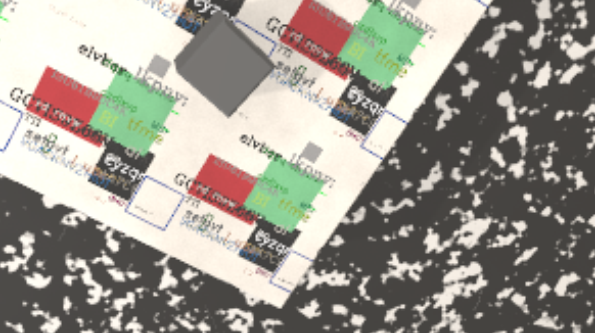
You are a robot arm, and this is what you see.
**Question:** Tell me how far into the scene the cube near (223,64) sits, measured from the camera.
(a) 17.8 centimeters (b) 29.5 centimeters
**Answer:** (b) 29.5 centimeters

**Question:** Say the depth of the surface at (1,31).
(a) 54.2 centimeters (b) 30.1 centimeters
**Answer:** (b) 30.1 centimeters

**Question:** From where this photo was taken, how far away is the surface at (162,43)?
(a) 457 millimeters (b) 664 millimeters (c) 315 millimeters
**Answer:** (c) 315 millimeters

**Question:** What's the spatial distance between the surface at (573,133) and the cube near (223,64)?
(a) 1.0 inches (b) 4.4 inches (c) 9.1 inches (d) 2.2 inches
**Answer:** (c) 9.1 inches

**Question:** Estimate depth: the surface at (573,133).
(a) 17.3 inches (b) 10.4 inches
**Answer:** (a) 17.3 inches

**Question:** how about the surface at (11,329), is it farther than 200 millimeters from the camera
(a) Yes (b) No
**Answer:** (a) Yes

